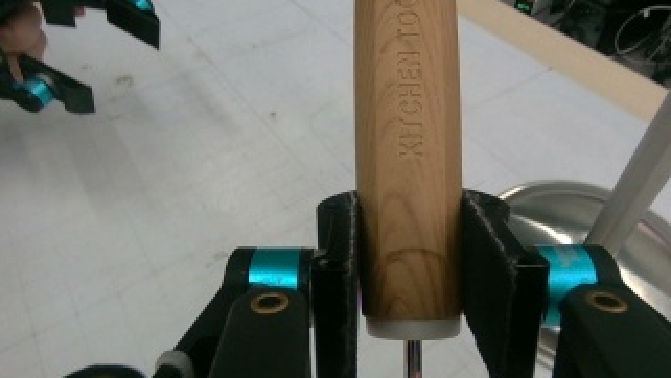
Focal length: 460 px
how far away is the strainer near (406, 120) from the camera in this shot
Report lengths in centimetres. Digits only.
9.6
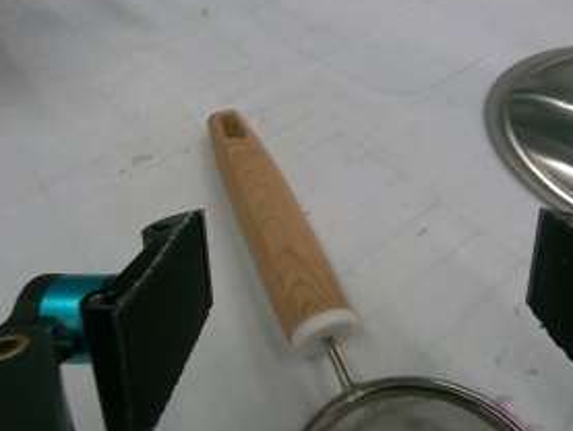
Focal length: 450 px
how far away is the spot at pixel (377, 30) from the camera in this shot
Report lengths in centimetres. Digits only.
27.3
